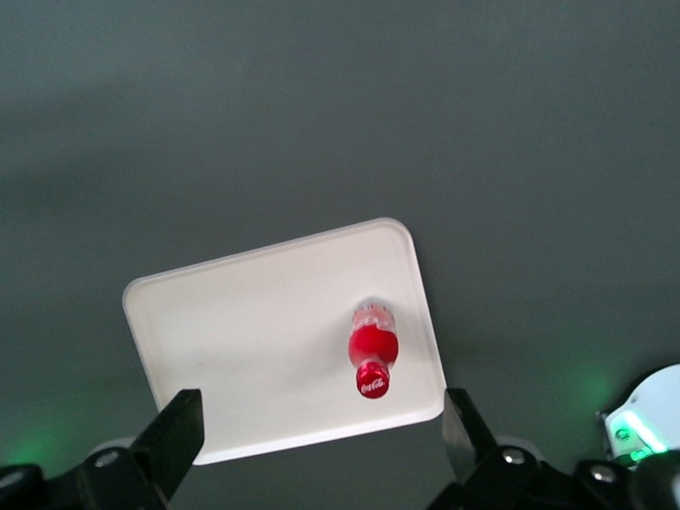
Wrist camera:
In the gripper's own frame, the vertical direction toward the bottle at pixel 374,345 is down.
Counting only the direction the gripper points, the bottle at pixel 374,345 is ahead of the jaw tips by 25 centimetres.
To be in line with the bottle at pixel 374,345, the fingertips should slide 4 centimetres to the right.
